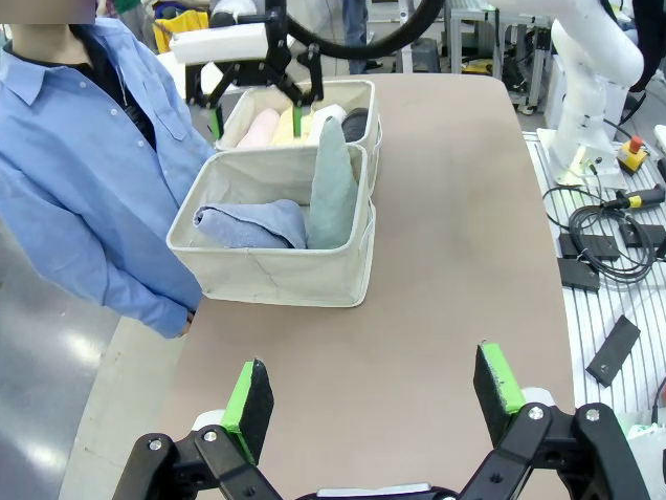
In this image, the depth of point column 338, row 273 is roughly 499 millimeters.
A straight line from point column 324, row 443 to point column 372, row 111 would be 546 millimeters long.
The distance from the camera to point column 175, row 310 comes out to 787 millimeters.
The distance between the lens and point column 372, row 111 is 651 millimeters.
